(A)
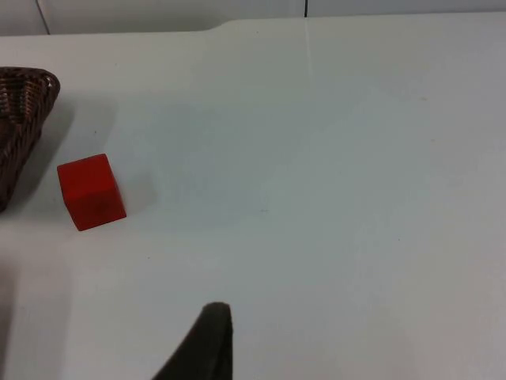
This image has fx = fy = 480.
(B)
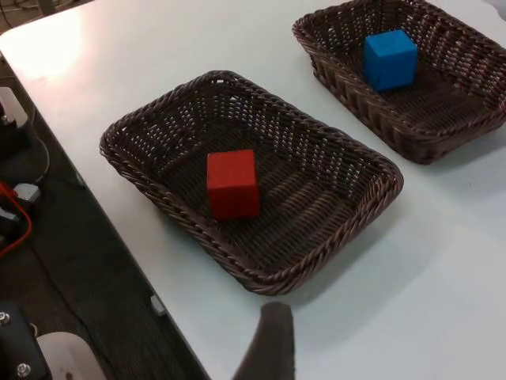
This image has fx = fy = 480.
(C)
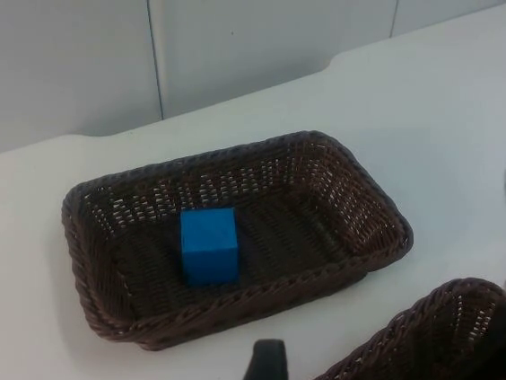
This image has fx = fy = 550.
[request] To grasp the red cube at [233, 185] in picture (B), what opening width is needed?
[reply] Side to side, the width of the red cube at [233, 185] in picture (B) is about 4.9 cm.
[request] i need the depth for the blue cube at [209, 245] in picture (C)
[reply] The estimated depth of the blue cube at [209, 245] in picture (C) from the camera is 48.1 cm.
